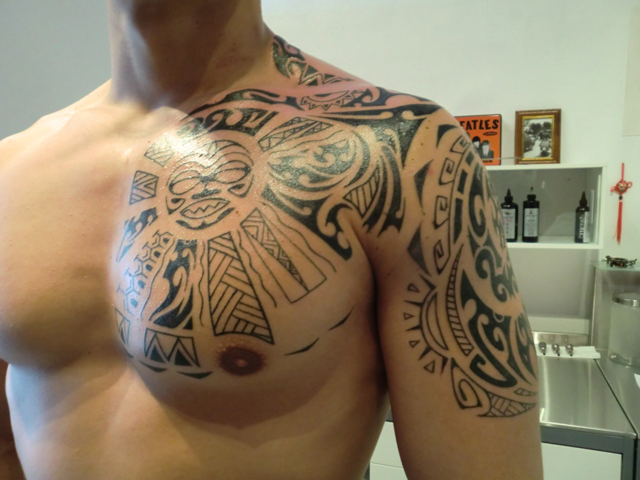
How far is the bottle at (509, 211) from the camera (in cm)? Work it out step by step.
Endpoints: (508, 189), (512, 241)
True span ≈ 19.0 cm
Apparent span = √((512 - 508)² + (241 - 189)²) = 52 px
Focal length ≈ 480 px
Distance from the camera = focal length × true span / apparent span = 480 × 19.0 / 52 = 175.4 cm
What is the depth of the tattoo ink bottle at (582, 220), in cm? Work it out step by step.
Endpoints: (583, 191), (583, 243)
True span ≈ 17.8 cm
Apparent span = 243 - 191 = 52 px
Distance from the camera = focal length × true span / apparent span = 480 × 17.8 / 52 = 164.3 cm
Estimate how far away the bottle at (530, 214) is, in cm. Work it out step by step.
Endpoints: (531, 187), (529, 242)
True span ≈ 19.5 cm
Apparent span = √((531 - 529)² + (242 - 187)²) = 55 px
Distance from the camera = focal length × true span / apparent span = 480 × 19.5 / 55 = 170.2 cm
